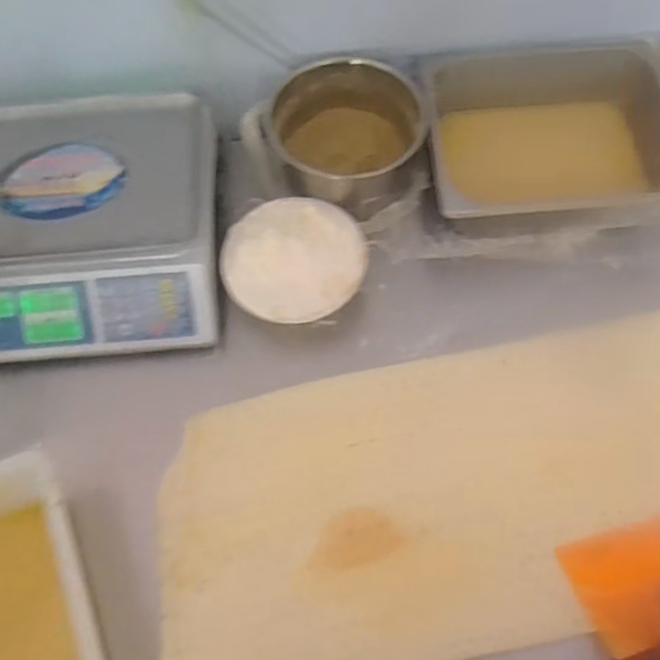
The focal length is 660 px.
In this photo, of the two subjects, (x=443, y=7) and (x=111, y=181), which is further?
(x=443, y=7)

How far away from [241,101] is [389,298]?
0.347 m

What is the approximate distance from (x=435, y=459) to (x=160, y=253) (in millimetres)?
407

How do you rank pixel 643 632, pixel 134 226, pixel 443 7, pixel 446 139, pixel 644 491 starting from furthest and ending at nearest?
pixel 443 7 → pixel 446 139 → pixel 134 226 → pixel 644 491 → pixel 643 632

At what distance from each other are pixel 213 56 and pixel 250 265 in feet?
0.994

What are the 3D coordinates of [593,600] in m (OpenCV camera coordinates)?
(0.272, 0.278, 0.661)

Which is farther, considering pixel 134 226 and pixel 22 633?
pixel 134 226

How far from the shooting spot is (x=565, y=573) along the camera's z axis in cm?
68.0

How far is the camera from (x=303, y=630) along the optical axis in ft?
2.232

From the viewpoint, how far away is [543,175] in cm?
96.5

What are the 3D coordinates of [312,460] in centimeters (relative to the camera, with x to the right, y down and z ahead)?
(-1.9, 14.9, 75.5)

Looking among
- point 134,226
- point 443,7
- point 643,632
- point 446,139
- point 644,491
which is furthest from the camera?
point 443,7

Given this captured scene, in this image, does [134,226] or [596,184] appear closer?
[134,226]

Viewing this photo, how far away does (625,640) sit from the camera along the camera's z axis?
25.04 inches

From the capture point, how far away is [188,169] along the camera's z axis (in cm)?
81.5

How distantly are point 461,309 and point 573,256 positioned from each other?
17.1 centimetres

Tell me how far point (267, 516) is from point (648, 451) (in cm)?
43.5

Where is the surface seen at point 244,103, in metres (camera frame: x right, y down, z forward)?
(-0.119, -0.317, 0.922)

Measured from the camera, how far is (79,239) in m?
0.795

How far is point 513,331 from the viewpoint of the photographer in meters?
0.835

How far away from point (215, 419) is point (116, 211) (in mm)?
278

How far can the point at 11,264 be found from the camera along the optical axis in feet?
2.532

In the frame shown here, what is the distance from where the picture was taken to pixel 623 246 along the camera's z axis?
872 mm
